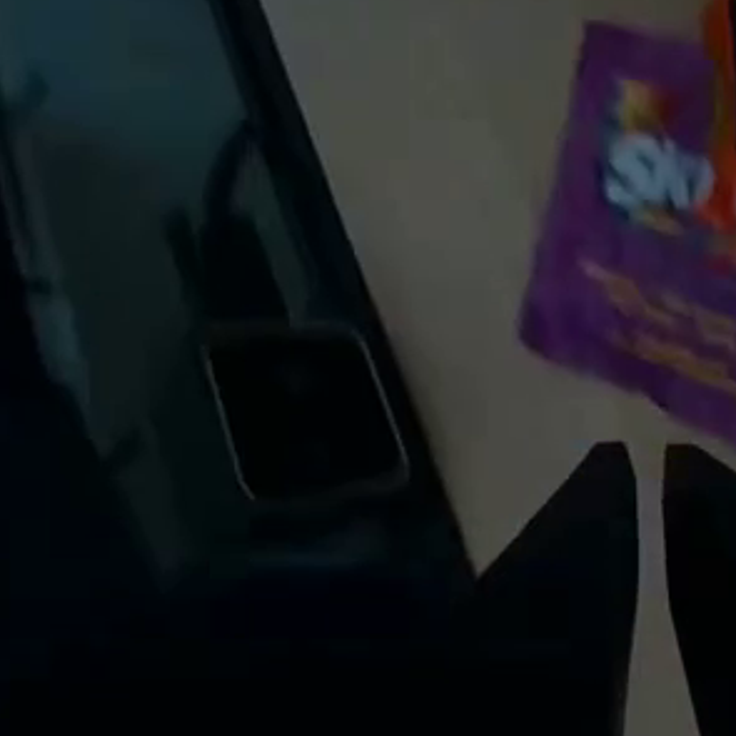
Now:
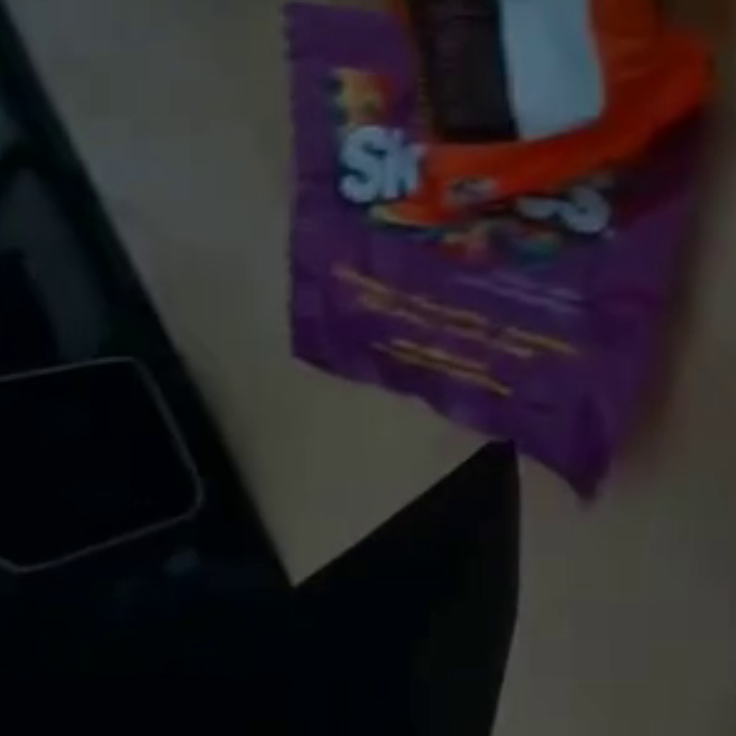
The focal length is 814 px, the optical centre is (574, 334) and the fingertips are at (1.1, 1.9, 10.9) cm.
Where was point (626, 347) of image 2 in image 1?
out of view
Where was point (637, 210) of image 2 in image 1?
out of view
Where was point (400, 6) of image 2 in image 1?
[723, 31]
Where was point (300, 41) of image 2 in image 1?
[593, 53]
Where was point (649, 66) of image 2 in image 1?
out of view
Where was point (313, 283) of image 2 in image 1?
[555, 274]
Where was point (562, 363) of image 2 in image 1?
out of view
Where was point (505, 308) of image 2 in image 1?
out of view
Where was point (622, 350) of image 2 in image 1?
out of view
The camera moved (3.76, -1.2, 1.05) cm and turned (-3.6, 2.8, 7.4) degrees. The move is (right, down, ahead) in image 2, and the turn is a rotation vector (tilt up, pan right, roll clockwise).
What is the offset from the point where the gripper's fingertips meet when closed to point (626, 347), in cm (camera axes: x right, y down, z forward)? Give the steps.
In image 1: out of view, so can't triangulate
Depth ≈ 12.9 cm
Right of the camera = (x − centre x) × depth / focal length = (626 − 574) × 12.9 / 814 = 0.8 cm
Down from the camera = (y − centre y) × depth / focal length = (347 − 334) × 12.9 / 814 = 0.2 cm
From the fingertips = (right, down, depth) − fingertips = (0.8, 0.2, 12.9) − (1.1, 1.9, 10.9) = (-0.3, -1.7, 2.0) cm
Would the fingertips close on that exact spot? no
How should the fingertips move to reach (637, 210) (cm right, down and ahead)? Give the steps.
In image 1: out of view, so can't triangulate
Depth ≈ 12.3 cm
Right of the camera = (x − centre x) × depth / focal length = (637 − 574) × 12.3 / 814 = 1.0 cm
Down from the camera = (y − centre y) × depth / focal length = (210 − 334) × 12.3 / 814 = -1.9 cm
From the fingertips = (right, down, depth) − fingertips = (1.0, -1.9, 12.3) − (1.1, 1.9, 10.9) = (-0.1, -3.8, 1.4) cm
Would the fingertips close on that exact spot? no
